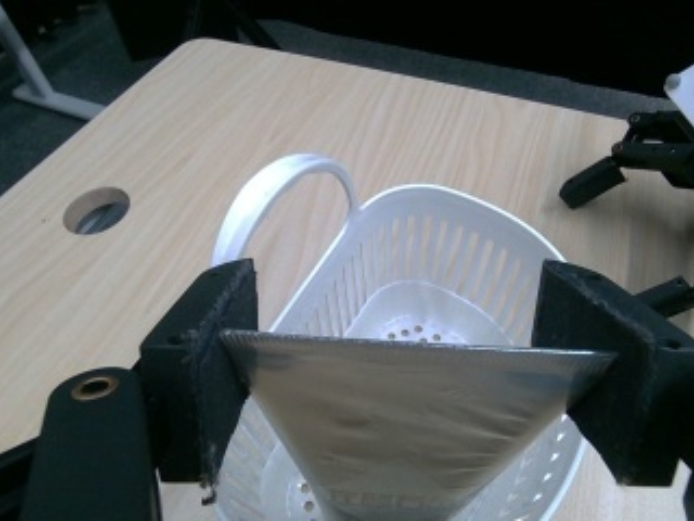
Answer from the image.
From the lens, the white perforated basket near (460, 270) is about 24.5 cm away.
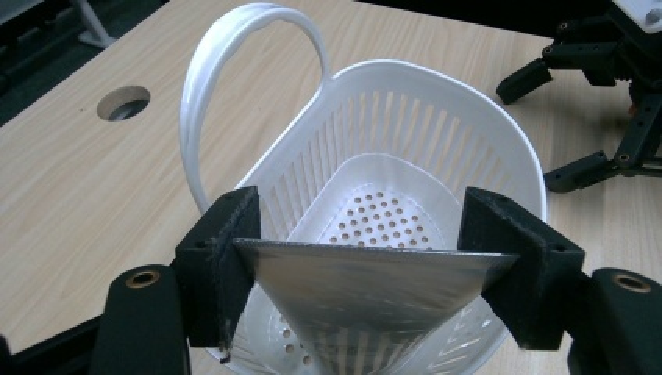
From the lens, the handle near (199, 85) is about 9.9 cm away.
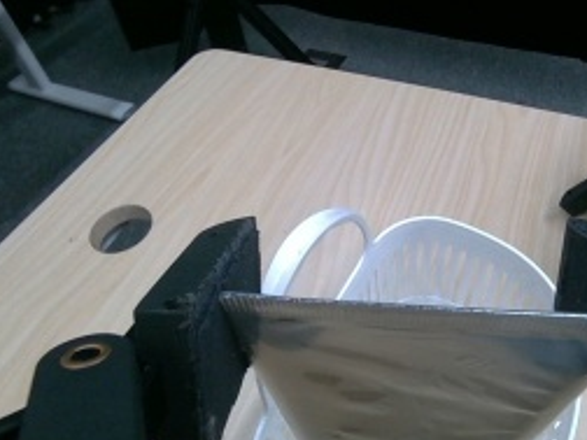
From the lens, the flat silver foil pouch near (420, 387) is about 7.2 cm away.
